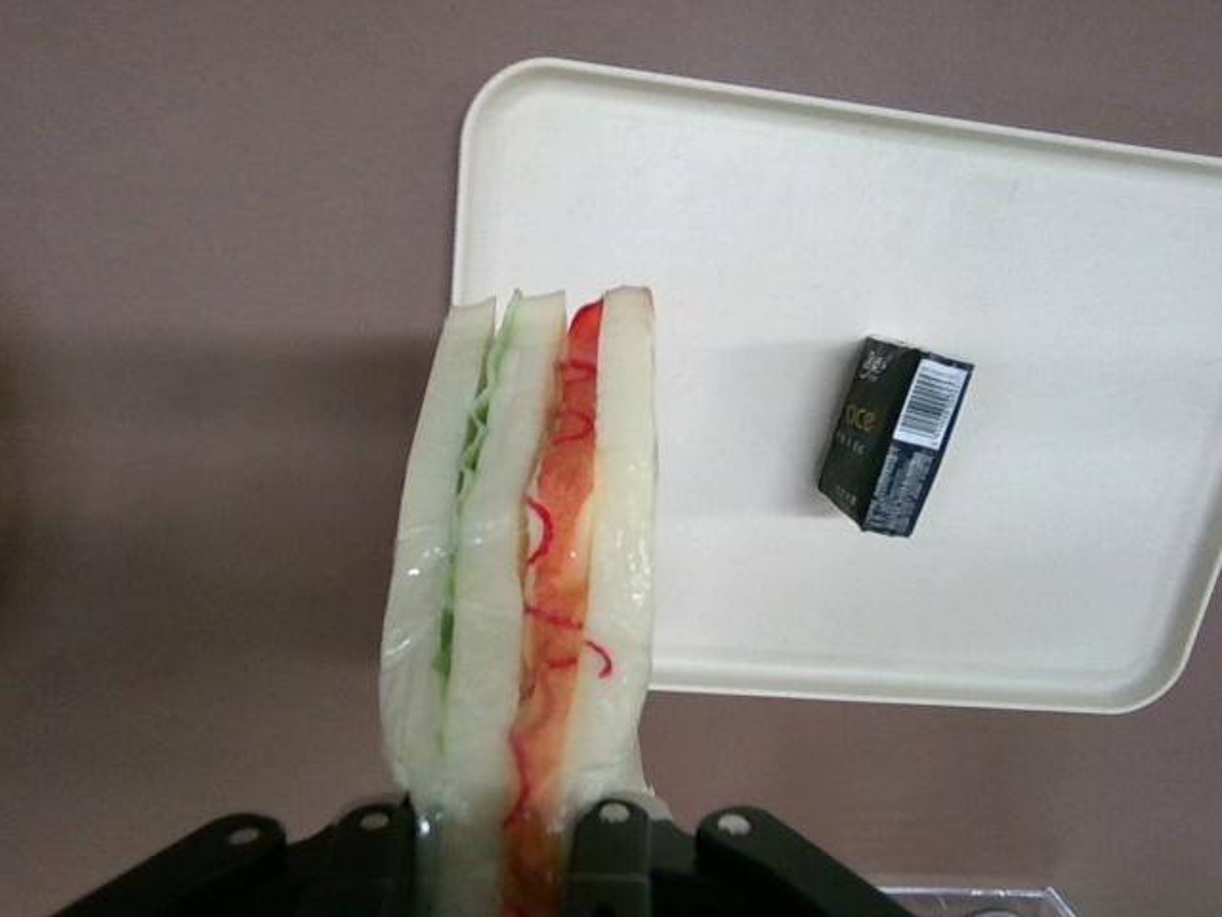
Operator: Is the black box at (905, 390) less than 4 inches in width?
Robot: yes
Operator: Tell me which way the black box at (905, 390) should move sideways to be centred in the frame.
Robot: left
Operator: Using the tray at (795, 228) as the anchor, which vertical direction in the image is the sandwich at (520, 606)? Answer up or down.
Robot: down
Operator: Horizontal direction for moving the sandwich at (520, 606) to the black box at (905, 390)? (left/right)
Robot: right
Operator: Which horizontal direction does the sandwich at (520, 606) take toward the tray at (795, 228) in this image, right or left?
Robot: right
